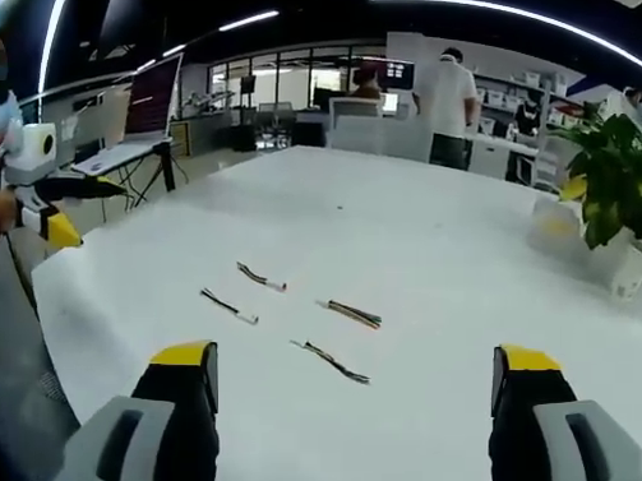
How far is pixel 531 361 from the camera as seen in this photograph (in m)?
0.075

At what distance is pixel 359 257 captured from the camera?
0.416 meters

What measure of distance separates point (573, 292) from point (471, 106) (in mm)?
2434

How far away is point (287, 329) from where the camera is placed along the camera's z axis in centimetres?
28.9

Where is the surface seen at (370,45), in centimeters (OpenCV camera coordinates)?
(96.1, -421.9, 464.1)

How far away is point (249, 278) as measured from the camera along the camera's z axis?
1.206 feet

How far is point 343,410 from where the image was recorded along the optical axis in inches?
8.02

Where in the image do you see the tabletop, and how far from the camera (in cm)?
(469, 290), 33.6 cm

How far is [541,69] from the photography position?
10.641 ft

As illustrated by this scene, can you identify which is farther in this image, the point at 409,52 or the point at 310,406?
the point at 409,52

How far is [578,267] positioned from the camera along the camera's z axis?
1.148ft

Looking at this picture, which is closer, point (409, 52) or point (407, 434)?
point (407, 434)

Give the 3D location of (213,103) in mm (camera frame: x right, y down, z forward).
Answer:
(-2325, -2804, 4822)

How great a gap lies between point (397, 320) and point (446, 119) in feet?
7.916

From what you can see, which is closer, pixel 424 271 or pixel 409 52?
pixel 424 271

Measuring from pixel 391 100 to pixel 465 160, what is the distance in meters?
1.307

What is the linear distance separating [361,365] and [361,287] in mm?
125

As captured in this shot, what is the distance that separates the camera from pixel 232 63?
5.415 metres
